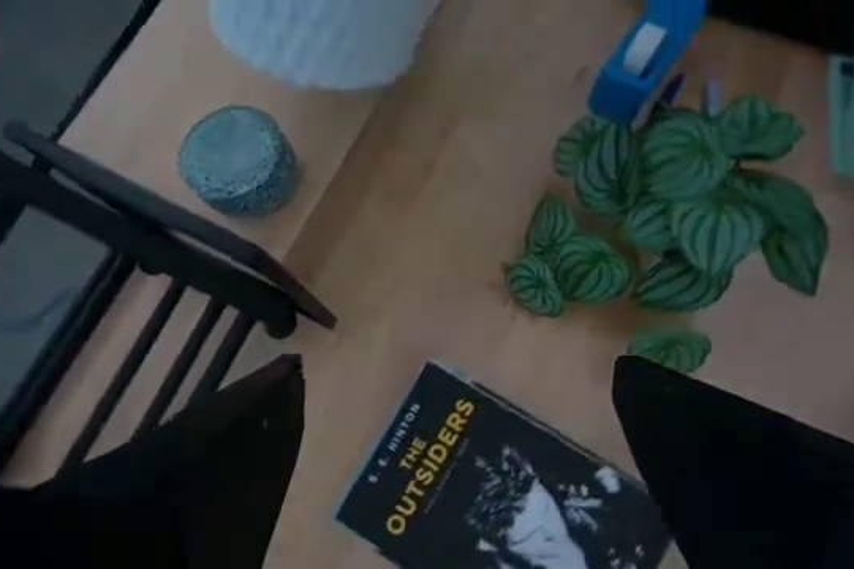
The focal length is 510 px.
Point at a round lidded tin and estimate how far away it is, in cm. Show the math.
Location: (239, 158)
Opposite edges: (198, 120), (282, 204)
Apparent span = √((282 − 198)² + (204 − 120)²) = 119 px
Actual span ≈ 6.6 cm
Distance from the camera = focal length × actual span / apparent span = 510 × 6.6 / 119 = 28.3 cm
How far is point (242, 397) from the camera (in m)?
0.083
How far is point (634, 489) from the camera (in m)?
0.361
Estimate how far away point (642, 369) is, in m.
0.097
